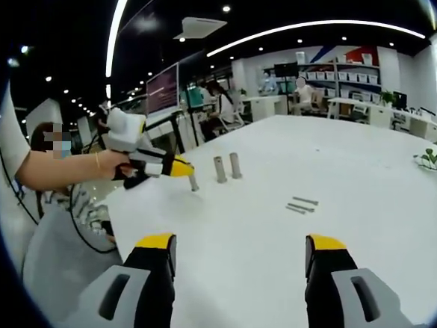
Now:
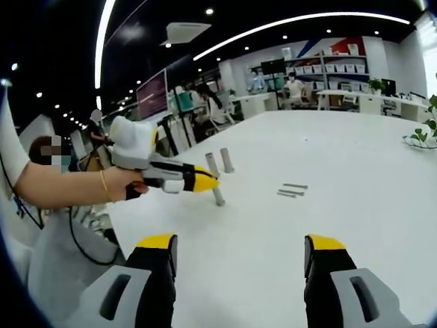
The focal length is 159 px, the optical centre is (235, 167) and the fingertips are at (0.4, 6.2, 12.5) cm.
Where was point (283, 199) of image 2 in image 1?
[292, 214]
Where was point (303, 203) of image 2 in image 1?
[313, 219]
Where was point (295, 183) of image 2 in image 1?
[305, 198]
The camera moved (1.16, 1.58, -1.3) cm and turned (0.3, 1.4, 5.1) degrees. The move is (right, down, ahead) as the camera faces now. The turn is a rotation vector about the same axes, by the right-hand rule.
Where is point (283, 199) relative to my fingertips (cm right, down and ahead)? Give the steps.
Match in image 1: (292, 214)
Lens distortion: too large to triangulate
Depth by eye ~ 27.8 cm
Right of the camera ~ 8.7 cm
Down from the camera ~ 5.9 cm
From the fingertips = (right, down, depth) - fingertips = (8.7, 5.9, 27.8) - (0.4, 6.2, 12.5) = (8.3, -0.3, 15.3) cm
Is that point where the fingertips would close? no
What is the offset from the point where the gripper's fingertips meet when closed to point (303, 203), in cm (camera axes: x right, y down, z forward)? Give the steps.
Match in image 1: (313, 219)
Lens distortion: too large to triangulate
Depth by eye ~ 25.6 cm
Right of the camera ~ 11.9 cm
Down from the camera ~ 6.3 cm
From the fingertips = (right, down, depth) - fingertips = (11.9, 6.3, 25.6) - (0.4, 6.2, 12.5) = (11.5, 0.1, 13.1) cm
Is that point where the fingertips would close? no
